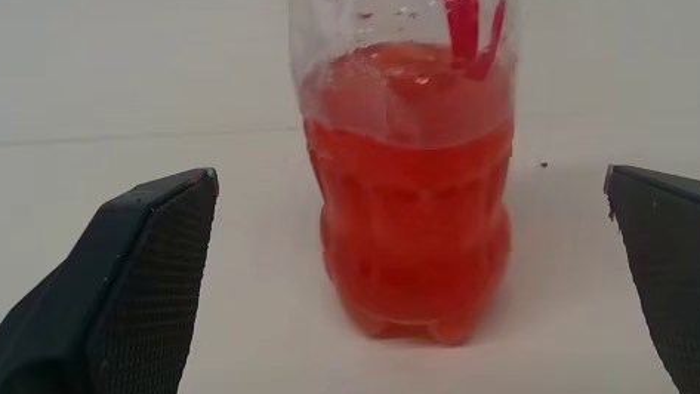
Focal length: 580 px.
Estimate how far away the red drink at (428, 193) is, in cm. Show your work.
Physical size ≈ 5.3 cm
Edges: (323, 193), (502, 193)
Apparent size = 502 - 323 = 179 px
Distance from the camera = focal length · physical size / apparent size = 580 · 5.3 / 179 = 17.2 cm
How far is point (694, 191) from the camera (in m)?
0.08
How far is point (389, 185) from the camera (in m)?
0.15
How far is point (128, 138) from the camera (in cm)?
30.3
